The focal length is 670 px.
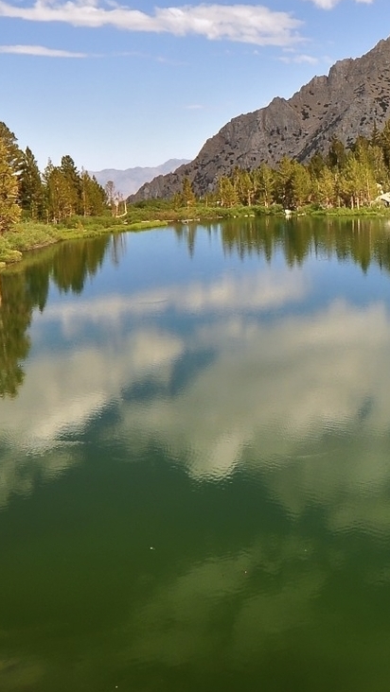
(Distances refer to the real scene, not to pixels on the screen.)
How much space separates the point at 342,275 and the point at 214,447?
144 feet

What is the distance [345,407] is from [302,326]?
16.7 m

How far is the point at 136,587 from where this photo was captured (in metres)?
19.2

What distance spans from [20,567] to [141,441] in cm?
911

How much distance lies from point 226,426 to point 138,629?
13.2 m

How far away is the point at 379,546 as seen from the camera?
19.7m

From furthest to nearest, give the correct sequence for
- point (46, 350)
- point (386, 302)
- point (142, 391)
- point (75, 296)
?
point (75, 296) > point (386, 302) > point (46, 350) > point (142, 391)

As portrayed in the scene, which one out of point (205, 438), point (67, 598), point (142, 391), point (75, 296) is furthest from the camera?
point (75, 296)

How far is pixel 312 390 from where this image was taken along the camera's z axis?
109 feet

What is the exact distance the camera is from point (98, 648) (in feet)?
55.3

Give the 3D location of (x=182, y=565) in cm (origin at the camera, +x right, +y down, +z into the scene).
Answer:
(-30, 618, 1989)

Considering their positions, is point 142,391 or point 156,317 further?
point 156,317

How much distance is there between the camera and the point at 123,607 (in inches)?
722

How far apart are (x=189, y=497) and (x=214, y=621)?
6933 millimetres

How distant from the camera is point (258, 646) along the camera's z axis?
16153 millimetres

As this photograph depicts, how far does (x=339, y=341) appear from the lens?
42030 millimetres

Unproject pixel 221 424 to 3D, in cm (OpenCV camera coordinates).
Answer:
(120, 342, 3005)

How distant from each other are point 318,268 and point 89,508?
54099mm

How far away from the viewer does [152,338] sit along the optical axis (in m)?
46.5

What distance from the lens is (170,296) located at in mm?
63068

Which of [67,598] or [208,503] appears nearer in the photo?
[67,598]

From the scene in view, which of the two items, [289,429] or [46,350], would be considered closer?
[289,429]

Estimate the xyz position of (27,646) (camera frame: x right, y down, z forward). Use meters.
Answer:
(-3.89, 7.06, 17.21)
